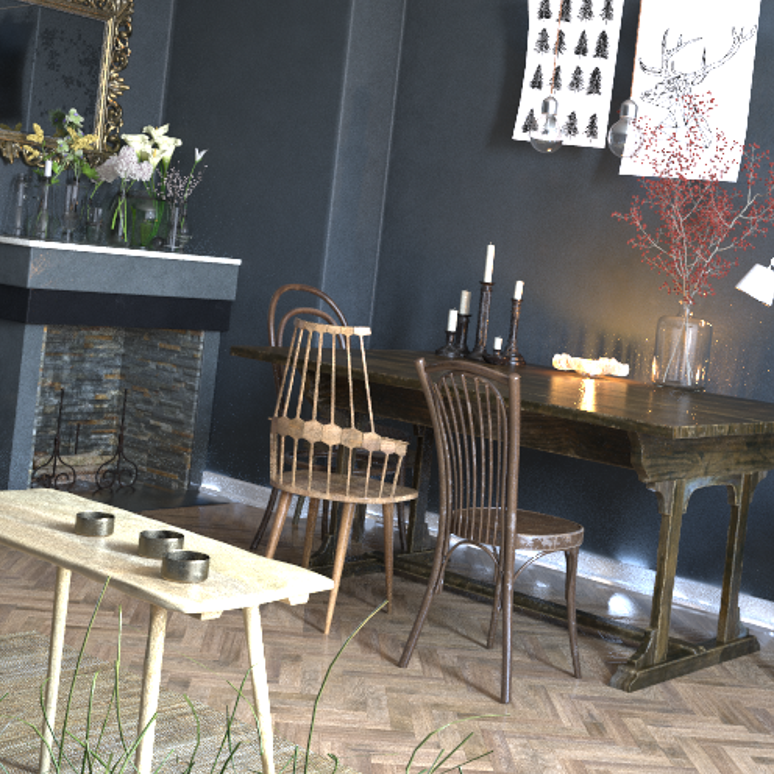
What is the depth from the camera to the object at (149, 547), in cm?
220.3
